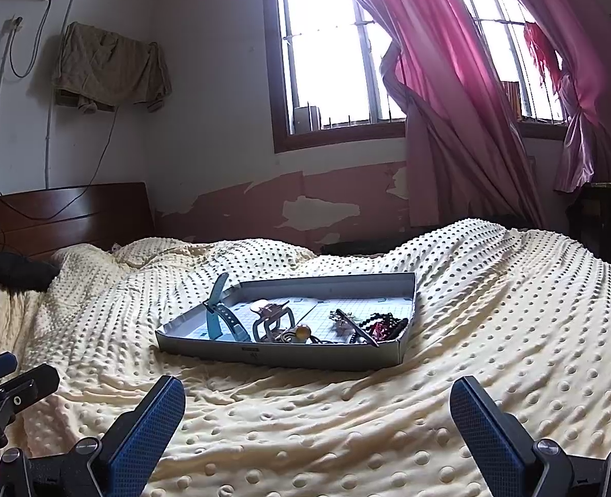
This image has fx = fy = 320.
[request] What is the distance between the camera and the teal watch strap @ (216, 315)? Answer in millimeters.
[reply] Maybe 381 millimetres.
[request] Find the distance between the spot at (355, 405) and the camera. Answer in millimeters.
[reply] I'd say 225 millimetres.
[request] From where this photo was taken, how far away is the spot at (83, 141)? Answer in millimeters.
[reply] Depth: 1306 millimetres.
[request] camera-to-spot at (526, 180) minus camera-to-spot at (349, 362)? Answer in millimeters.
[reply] 734 millimetres behind.
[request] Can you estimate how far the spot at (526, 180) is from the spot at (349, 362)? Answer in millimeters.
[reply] Roughly 1185 millimetres in a straight line.
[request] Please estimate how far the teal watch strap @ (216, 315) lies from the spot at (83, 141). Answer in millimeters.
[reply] 1572 millimetres or so.
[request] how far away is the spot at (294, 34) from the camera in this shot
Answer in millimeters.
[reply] Roughly 1460 millimetres from the viewpoint.
